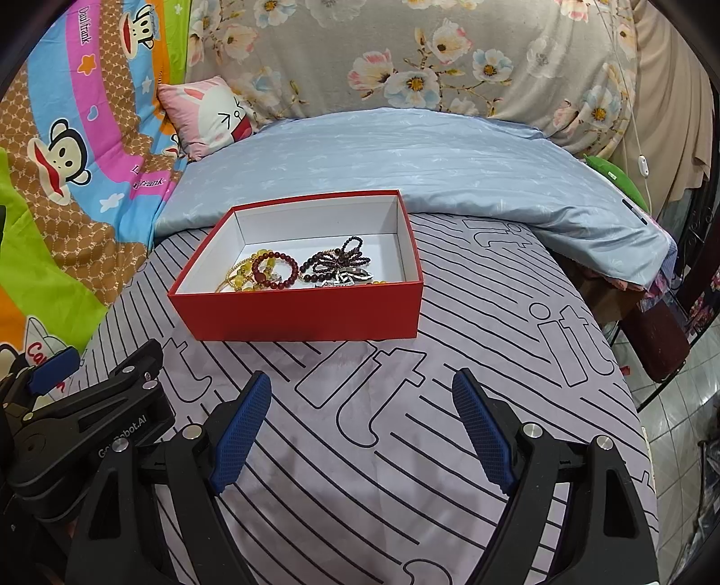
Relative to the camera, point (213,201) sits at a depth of 43.3 cm.
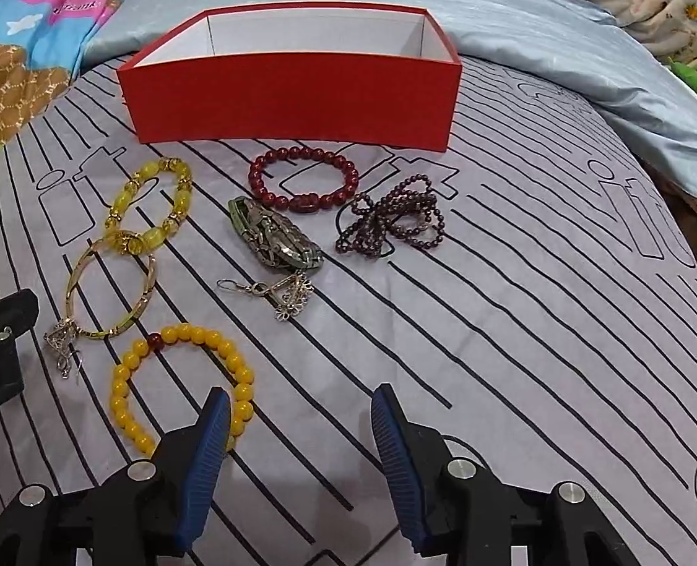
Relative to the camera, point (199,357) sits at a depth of 15.1 cm.
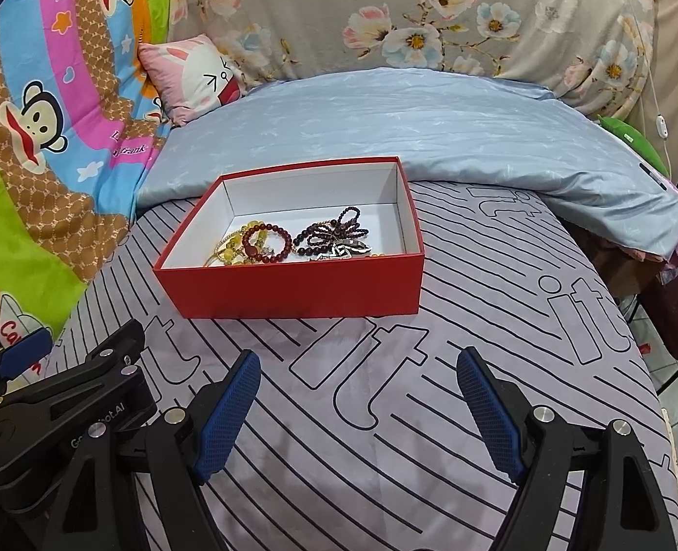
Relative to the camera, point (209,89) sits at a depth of 80.1 cm.
